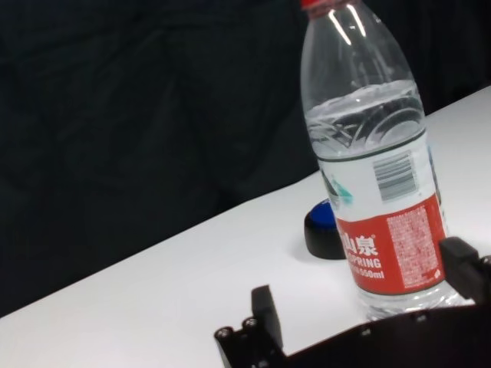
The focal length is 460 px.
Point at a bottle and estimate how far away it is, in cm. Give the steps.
Pixel: (360, 95)
Edges: (319, 164), (426, 143)
Apparent size = √((426 - 319)² + (164 - 143)²) = 109 px
Real size ≈ 5.9 cm
Depth = focal length × real size / apparent size = 460 × 5.9 / 109 = 24.9 cm
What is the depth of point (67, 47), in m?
0.502
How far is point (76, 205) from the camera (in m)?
0.547
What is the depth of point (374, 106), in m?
0.241
